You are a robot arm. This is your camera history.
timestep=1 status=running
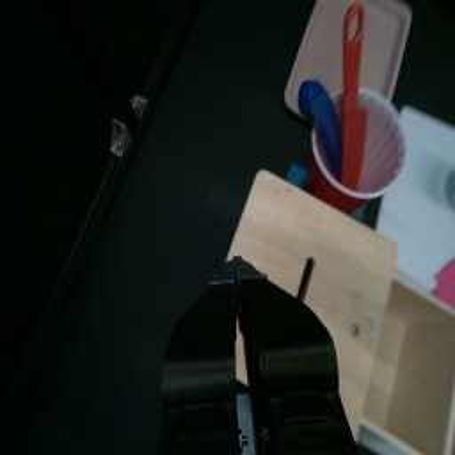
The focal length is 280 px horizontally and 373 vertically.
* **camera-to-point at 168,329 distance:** 37.7 cm
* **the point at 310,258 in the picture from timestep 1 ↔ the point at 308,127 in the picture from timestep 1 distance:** 23.7 cm
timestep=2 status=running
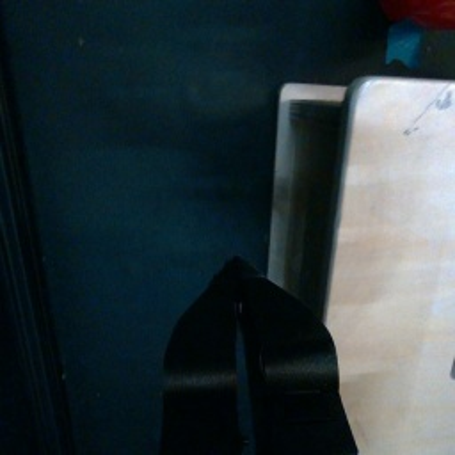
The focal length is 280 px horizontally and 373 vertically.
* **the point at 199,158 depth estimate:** 20.6 cm
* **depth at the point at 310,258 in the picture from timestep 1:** 27.1 cm
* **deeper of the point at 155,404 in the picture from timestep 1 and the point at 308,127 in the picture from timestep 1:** The point at 308,127 in the picture from timestep 1
